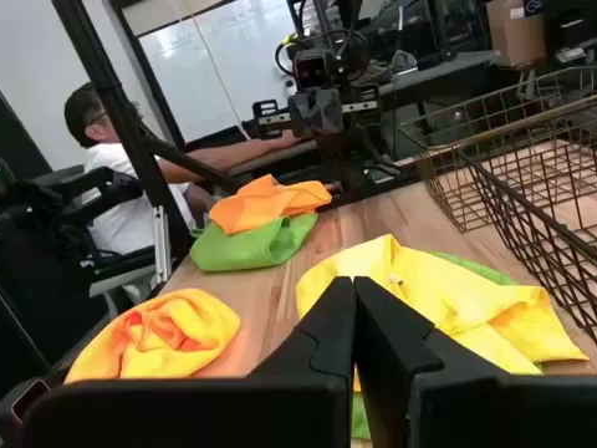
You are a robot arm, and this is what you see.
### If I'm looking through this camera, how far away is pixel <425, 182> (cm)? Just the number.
69.0

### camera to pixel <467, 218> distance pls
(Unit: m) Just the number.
0.549

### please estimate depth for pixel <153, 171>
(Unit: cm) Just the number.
77.3

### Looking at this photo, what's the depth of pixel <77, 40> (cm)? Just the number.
67.1

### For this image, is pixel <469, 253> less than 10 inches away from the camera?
no

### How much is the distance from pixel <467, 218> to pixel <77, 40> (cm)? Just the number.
67.1

